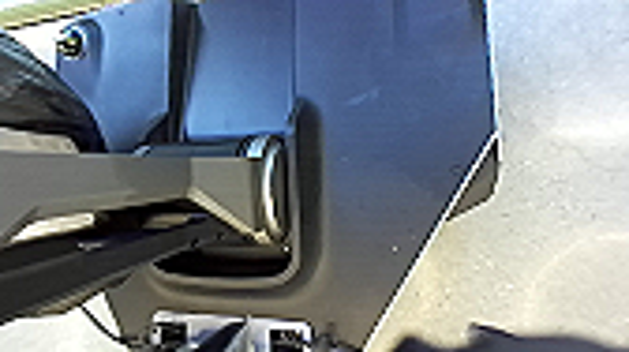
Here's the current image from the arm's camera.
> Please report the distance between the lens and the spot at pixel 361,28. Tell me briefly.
It's 40.7 centimeters away.
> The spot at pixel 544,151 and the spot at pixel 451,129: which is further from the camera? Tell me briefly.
The spot at pixel 544,151 lies farther out.
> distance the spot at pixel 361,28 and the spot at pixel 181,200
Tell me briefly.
roughly 28.9 centimeters
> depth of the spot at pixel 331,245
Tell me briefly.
Depth: 38.8 centimeters.
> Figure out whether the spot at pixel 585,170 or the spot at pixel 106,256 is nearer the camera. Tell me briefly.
The spot at pixel 106,256, I think.
